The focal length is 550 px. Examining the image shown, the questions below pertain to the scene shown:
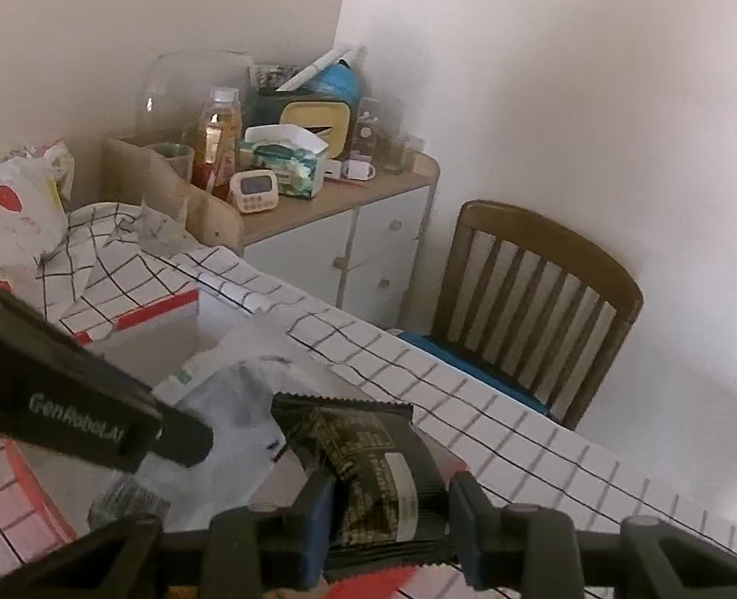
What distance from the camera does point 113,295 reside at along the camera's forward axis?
60.1 cm

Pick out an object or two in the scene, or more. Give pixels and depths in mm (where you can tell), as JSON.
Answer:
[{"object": "black snack packet", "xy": [364, 457], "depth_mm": 133}, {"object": "white packet", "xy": [233, 421]}]

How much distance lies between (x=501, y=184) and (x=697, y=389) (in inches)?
23.25

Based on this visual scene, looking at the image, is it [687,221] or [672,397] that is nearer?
[687,221]

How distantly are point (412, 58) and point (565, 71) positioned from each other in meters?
0.33

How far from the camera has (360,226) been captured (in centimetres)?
98.4

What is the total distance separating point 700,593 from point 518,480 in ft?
1.42

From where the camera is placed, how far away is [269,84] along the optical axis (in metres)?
1.05

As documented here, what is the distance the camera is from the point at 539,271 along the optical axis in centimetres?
109.6

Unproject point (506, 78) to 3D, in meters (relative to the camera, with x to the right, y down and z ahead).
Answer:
(0.271, -0.449, 1.033)

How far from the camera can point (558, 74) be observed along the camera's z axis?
973 millimetres

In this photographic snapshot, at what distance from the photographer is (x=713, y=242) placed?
35.44 inches

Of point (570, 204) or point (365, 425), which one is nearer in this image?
point (365, 425)

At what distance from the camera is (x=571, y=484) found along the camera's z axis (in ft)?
1.53

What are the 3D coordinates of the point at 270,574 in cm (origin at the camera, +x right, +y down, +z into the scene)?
(-1.7, 4.7, 8.6)

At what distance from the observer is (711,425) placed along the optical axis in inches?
39.06

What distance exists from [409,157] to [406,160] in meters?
0.02

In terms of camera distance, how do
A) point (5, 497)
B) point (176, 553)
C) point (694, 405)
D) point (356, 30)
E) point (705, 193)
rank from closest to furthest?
1. point (176, 553)
2. point (5, 497)
3. point (705, 193)
4. point (694, 405)
5. point (356, 30)
